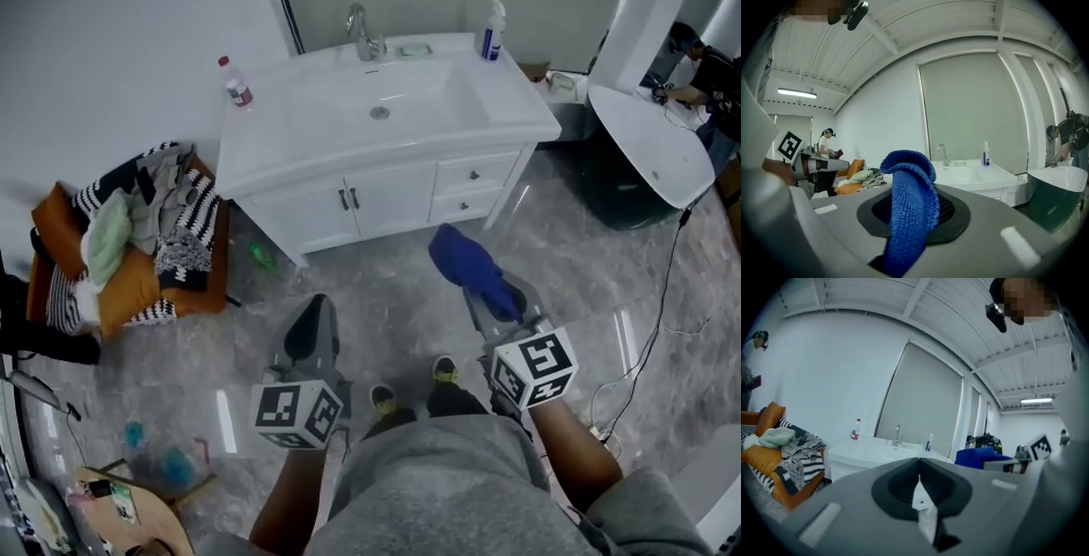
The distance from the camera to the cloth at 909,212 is 4.5 centimeters.
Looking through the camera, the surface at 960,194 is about 6.5 centimeters away.
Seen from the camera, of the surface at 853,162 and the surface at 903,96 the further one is the surface at 853,162.
